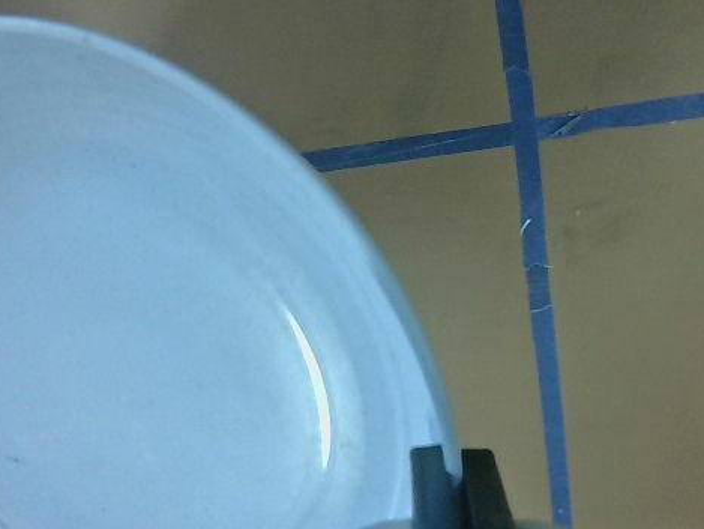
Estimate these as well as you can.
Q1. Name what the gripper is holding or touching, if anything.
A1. The rim of a light blue dish

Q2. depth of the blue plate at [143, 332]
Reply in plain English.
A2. Approximately 207 mm.

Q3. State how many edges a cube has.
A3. A cube has 12 edges.

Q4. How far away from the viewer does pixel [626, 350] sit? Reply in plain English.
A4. I'd say 320 mm.

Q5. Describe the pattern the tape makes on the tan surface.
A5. Crossing blue lines

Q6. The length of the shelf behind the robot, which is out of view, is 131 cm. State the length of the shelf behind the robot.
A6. The shelf behind the robot is 131 cm long.

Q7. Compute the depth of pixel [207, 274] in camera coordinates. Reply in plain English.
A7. Approximately 201 mm.

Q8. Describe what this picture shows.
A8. A close-up of part of a round, light blue dish at a dark gripper, above a tan surface marked with crossing strips of blue tape.

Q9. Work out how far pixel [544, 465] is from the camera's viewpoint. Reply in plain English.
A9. The camera is 353 mm from pixel [544, 465].

